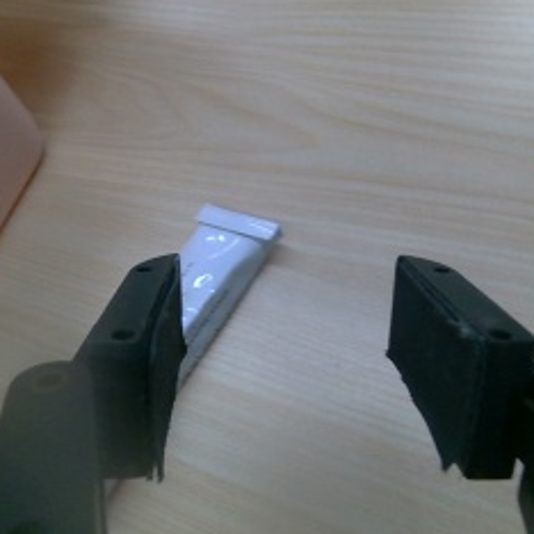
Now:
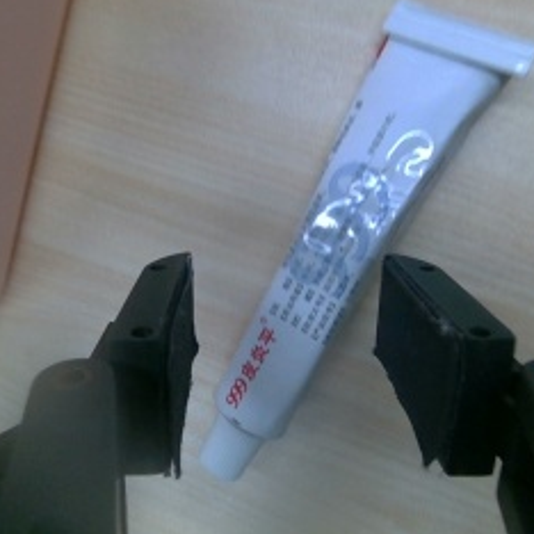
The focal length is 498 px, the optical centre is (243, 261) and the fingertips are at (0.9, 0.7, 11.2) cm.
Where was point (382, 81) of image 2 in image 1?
[192, 246]
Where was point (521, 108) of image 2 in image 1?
[284, 267]
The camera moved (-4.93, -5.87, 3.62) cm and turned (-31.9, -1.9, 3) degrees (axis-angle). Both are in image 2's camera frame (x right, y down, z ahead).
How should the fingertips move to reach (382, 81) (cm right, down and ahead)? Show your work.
Same point in image 1: (192, 246)
Lens distortion: small
With the camera's turn undone = (192, 246) rotated by (31.9, 1.9, -3) degrees = (191, -66)
Disparity in x = 191 − 382 = -191 px
Pixels from centre = 191 − 243 = -52 px
Depth = (focal length × move right − pixels from centre × move ahead) ÷ disparity = (498 × (-4.93) − (-52) × 3.62) ÷ (-191) = (-2455.14 − (-188.24)) ÷ (-191) = -2266.9 ÷ (-191) = 11.9 cm
Right of the camera = (x − centre x) × depth ÷ focal length = (382 − 243) × 11.9 ÷ 498 = 3.3 cm
Down from the camera = (y − centre y) × depth ÷ focal length = (81 − 261) × 11.9 ÷ 498 = -4.3 cm
From the fingertips = (right, down, depth) − fingertips = (3.3, -4.3, 11.9) − (0.9, 0.7, 11.2) = (2.4, -5.0, 0.7) cm
Between the fingers? no
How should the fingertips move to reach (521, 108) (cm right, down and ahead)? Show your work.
Same point in image 1: (284, 267)
Lens distortion: small
With the camera's turn undone = (284, 267) rotated by (31.9, 1.9, -3) degrees = (302, -44)
Disparity in x = 302 − 521 = -219 px
Pixels from centre = 302 − 243 = 59 px
Depth = (focal length × move right − pixels from centre × move ahead) ÷ disparity = (498 × (-4.93) − 59 × 3.62) ÷ (-219) = (-2455.14 − 213.58) ÷ (-219) = -2668.72 ÷ (-219) = 12.2 cm
Right of the camera = (x − centre x) × depth ÷ focal length = (521 − 243) × 12.2 ÷ 498 = 6.8 cm
Down from the camera = (y − centre y) × depth ÷ focal length = (108 − 261) × 12.2 ÷ 498 = -3.7 cm
From the fingertips = (right, down, depth) − fingertips = (6.8, -3.7, 12.2) − (0.9, 0.7, 11.2) = (5.9, -4.4, 1.0) cm
Between the fingers? no
